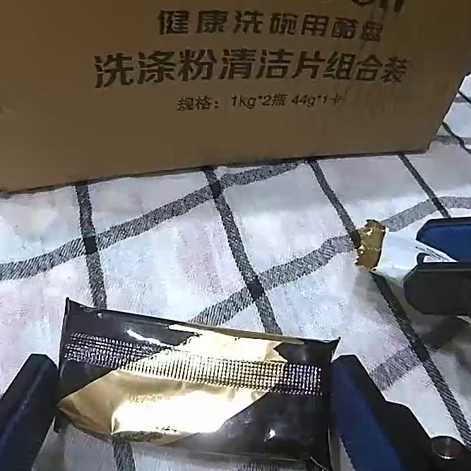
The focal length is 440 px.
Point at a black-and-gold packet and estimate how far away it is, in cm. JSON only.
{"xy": [197, 383], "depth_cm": 11.2}
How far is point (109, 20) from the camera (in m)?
0.124
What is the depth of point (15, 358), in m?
0.130
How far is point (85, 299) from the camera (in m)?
0.146
